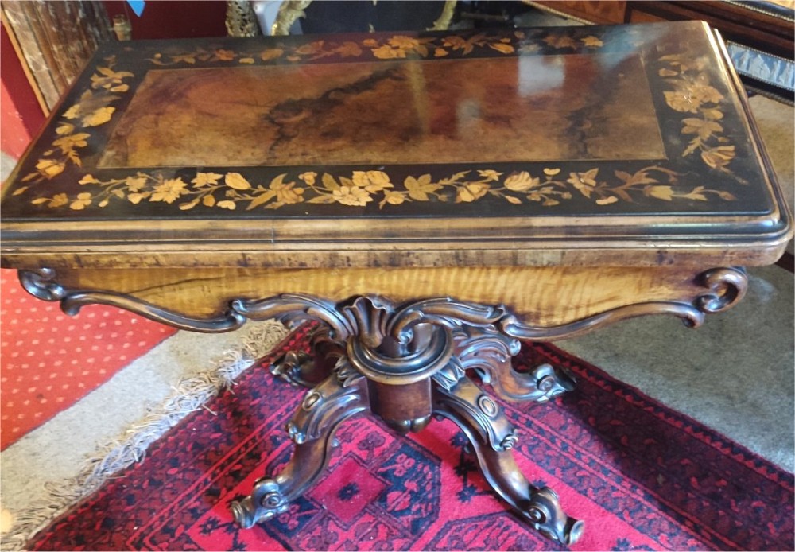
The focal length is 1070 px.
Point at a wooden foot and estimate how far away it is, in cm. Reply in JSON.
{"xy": [308, 445], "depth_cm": 158.0}
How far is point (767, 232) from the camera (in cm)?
114.1
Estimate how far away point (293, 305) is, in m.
1.287
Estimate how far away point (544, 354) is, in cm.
189.7
